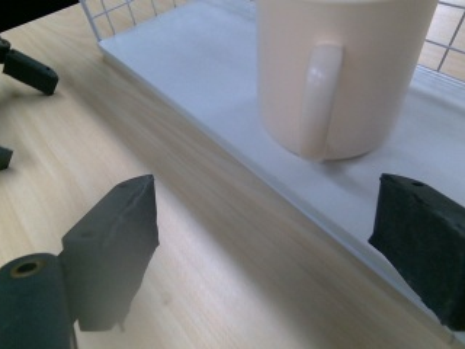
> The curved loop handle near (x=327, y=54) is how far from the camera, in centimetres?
Approximately 13.0 centimetres.
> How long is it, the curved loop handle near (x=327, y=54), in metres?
Around 0.050 metres, longest side.
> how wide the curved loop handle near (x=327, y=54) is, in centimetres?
Something like 1.2 centimetres.
